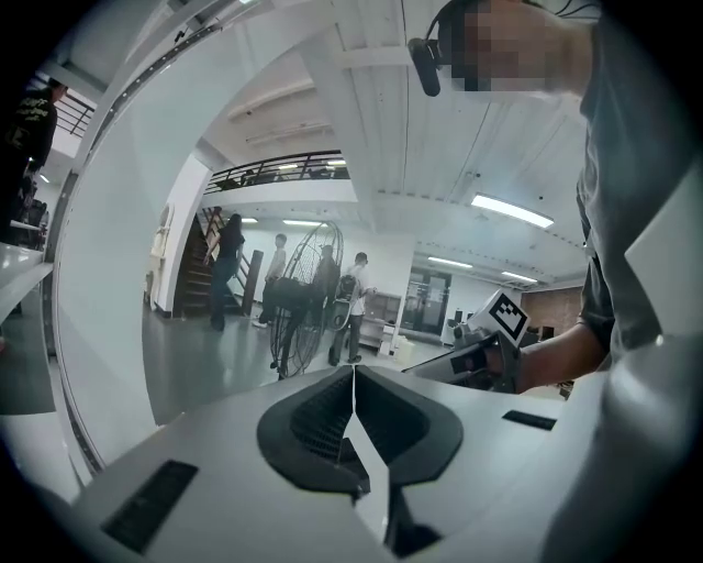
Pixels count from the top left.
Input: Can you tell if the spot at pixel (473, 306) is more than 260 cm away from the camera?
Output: Yes.
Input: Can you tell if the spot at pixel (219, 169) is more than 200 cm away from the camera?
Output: Yes.
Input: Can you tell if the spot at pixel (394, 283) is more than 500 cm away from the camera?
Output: No.
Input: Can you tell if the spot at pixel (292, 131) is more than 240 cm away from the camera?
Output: Yes.
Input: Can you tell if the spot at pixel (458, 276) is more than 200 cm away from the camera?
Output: Yes.
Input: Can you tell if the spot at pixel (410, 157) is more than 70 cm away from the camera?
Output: Yes.
